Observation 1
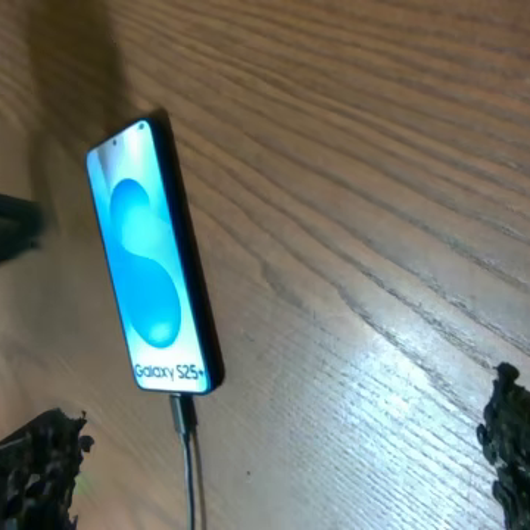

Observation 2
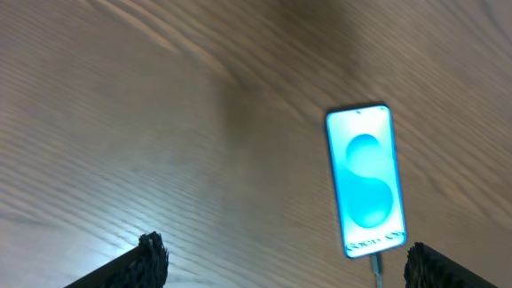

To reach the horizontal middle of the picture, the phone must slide left.
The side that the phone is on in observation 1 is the left.
